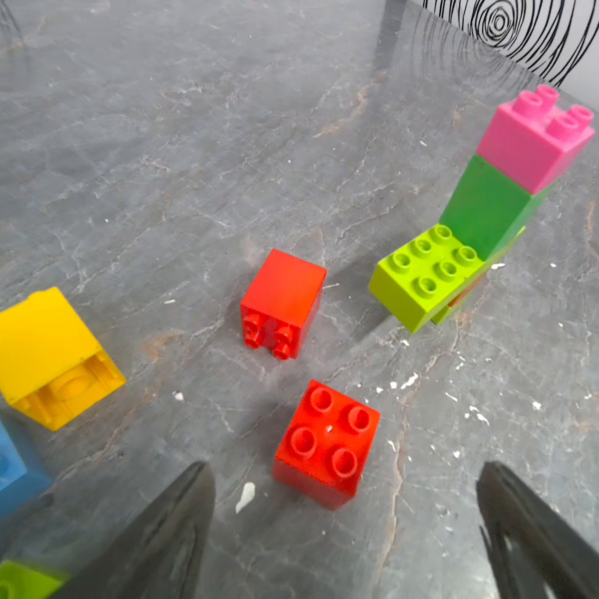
left or right from the fingertips to the yellow brick at pixel (44, 358) - Left.
the dark green brick at pixel (488, 208) approach-axis distance ahead of gripper - 94 mm.
lateral gap from the fingertips to the lime green brick at pixel (428, 275) - 38 mm right.
the dark green brick at pixel (488, 208) side relative to gripper (left/right) - Right.
end effector lateral offset to the pink brick at pixel (538, 138) - 73 mm right.
forward fingertip travel left to the lime green brick at pixel (428, 275) - 83 mm.
gripper lateral delta to the red brick at pixel (326, 443) - 8 mm left.
